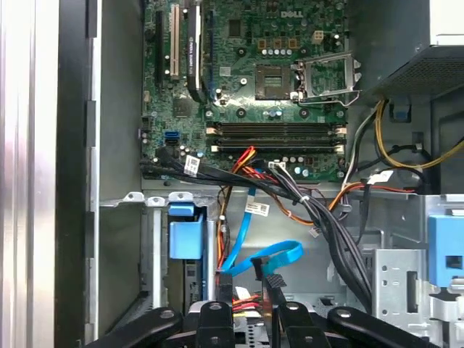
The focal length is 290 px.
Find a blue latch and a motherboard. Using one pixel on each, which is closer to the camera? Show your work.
Blue latch: at (445, 228), depth ≈ 18.5 cm
Motherboard: at (242, 74), depth ≈ 34.7 cm
Compare the depths: 18.5 < 34.7
Answer: blue latch
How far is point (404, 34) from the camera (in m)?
0.234
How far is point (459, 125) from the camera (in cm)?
31.1
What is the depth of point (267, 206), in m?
0.300
